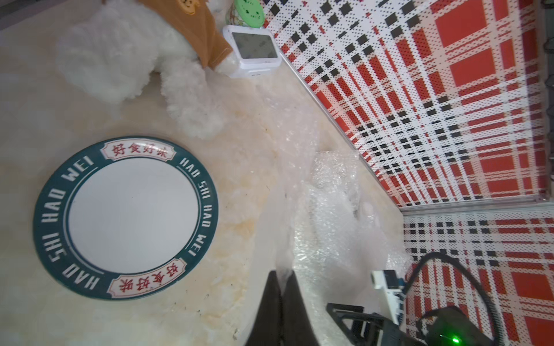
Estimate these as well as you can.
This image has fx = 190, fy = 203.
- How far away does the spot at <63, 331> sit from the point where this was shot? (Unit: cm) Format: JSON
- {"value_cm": 19.4}
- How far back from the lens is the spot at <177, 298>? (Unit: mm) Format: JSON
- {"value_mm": 259}
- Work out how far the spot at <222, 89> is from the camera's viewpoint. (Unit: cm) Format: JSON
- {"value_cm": 38.2}
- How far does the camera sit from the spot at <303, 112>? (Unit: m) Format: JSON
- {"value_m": 0.548}
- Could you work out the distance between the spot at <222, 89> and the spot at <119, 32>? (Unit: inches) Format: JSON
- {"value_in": 7.5}
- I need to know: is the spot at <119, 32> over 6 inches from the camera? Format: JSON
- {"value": true}
